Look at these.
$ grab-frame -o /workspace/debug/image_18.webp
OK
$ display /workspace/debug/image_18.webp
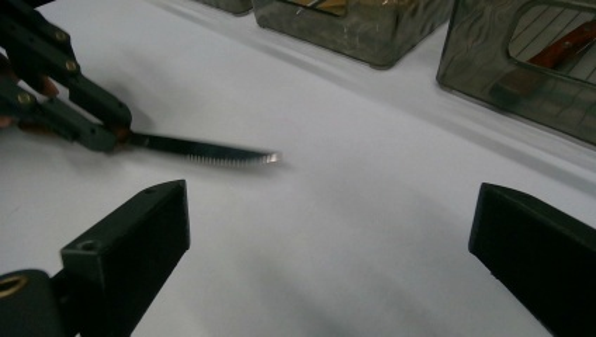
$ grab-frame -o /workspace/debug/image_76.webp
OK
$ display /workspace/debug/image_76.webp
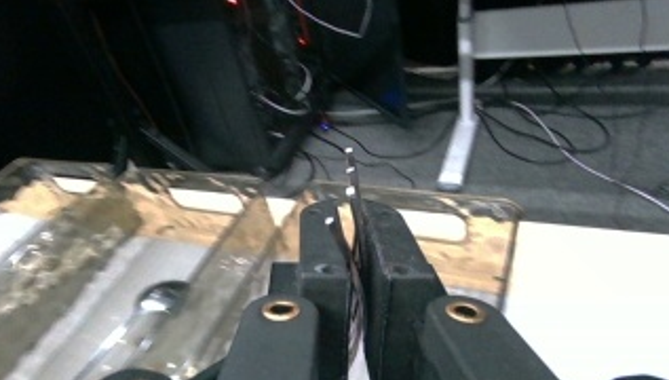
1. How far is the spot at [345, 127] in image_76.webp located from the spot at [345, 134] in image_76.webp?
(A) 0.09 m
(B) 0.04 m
(B) 0.04 m
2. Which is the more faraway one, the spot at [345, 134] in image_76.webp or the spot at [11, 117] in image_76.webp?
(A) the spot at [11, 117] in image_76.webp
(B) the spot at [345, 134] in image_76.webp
(B) the spot at [345, 134] in image_76.webp
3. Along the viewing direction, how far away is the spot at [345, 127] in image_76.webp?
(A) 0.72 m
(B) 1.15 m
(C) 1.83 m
(C) 1.83 m
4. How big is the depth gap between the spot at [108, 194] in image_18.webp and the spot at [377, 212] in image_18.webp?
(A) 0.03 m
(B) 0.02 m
(A) 0.03 m
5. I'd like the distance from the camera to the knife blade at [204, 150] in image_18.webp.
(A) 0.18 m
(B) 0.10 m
(A) 0.18 m
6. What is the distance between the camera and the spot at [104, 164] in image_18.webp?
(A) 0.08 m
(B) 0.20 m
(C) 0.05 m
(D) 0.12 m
(B) 0.20 m
